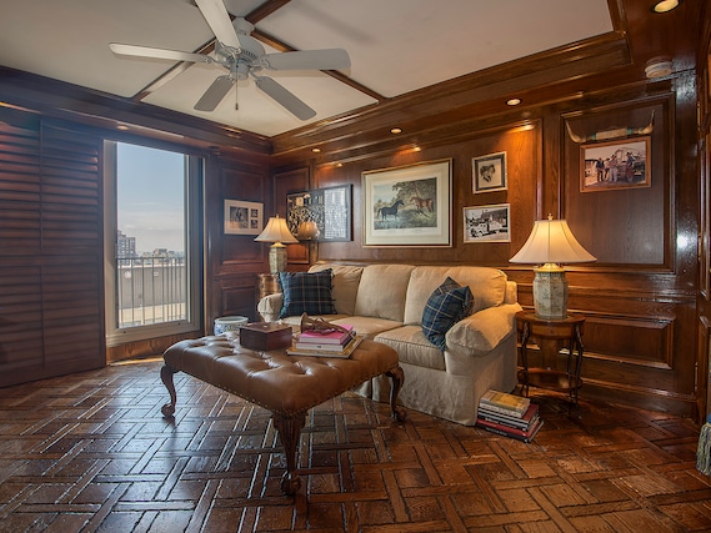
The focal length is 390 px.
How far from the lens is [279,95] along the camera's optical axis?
2472 mm

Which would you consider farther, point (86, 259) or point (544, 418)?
point (86, 259)

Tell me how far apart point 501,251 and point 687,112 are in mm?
1497

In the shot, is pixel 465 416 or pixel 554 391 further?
pixel 554 391

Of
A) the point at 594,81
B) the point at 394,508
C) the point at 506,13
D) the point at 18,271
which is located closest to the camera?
the point at 394,508

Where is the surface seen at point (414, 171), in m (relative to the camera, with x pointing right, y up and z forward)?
(0.58, 0.93, 3.82)

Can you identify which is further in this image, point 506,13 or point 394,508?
point 506,13

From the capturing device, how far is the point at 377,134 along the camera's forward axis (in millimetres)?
3861

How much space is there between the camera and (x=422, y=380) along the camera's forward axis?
8.51 ft

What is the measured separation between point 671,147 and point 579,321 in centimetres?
129

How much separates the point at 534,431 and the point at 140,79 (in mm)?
3751

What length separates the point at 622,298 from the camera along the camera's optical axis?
2726 millimetres

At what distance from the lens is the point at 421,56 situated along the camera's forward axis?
8.76 feet

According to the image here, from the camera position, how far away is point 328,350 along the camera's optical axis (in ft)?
7.25

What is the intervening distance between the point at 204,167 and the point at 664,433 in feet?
15.5

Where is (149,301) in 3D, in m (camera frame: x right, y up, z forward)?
(-2.26, -0.38, 4.35)

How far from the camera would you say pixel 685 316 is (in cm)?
251

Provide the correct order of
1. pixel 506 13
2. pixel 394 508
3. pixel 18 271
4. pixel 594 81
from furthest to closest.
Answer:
pixel 18 271, pixel 594 81, pixel 506 13, pixel 394 508

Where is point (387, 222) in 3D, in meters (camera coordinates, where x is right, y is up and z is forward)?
(0.34, 0.45, 4.05)

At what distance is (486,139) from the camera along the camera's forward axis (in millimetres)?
3359

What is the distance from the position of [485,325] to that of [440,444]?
0.75 metres

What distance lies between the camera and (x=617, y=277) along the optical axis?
2.75 metres

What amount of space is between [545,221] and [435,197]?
1.23m
